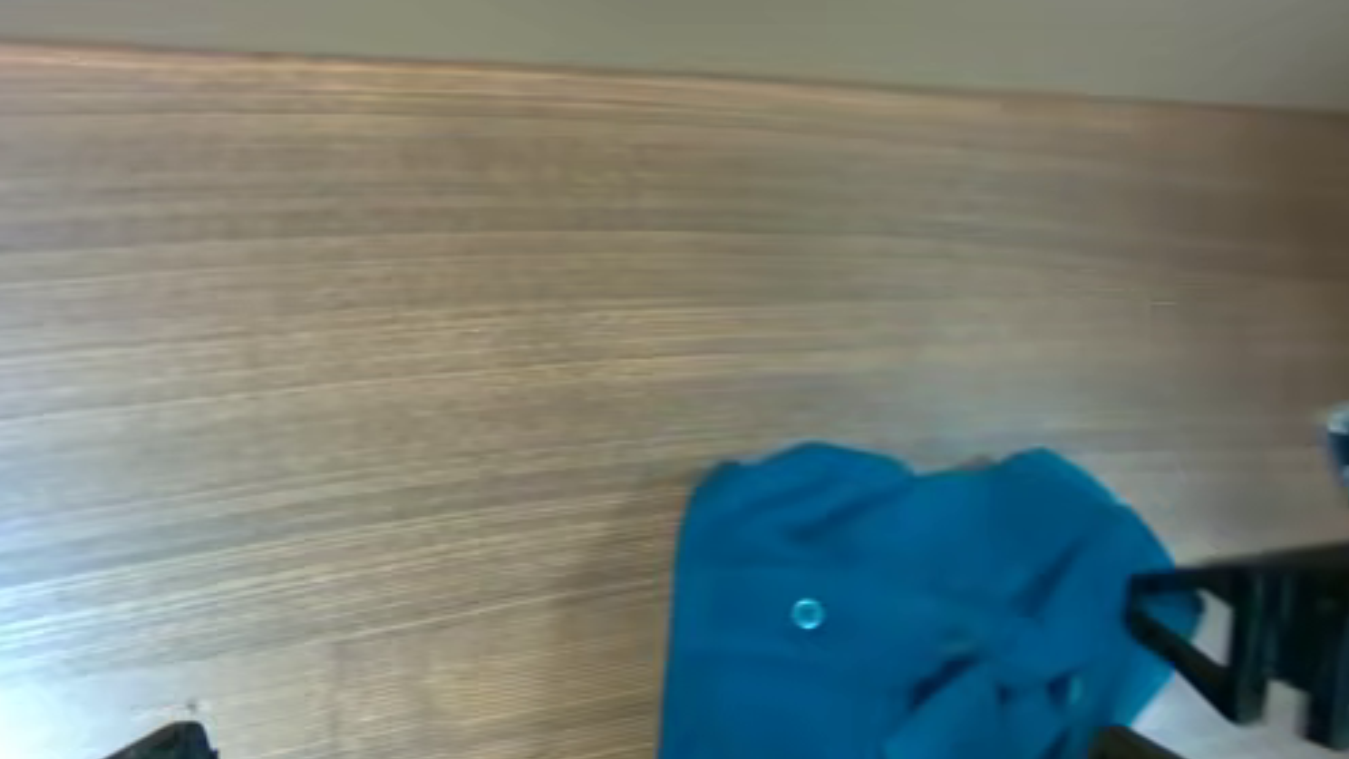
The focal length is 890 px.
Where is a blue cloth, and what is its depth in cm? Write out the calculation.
Pixel: (904, 670)
Endpoints: (667, 664), (1141, 707)
Apparent span = sqrt((1141 - 667)^2 + (707 - 664)^2) = 476 px
Real span ≈ 20.5 cm
Depth = focal length * real span / apparent span = 890 * 20.5 / 476 = 38.3 cm
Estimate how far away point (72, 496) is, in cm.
35.2
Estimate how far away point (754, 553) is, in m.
0.378
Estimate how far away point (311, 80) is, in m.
0.428
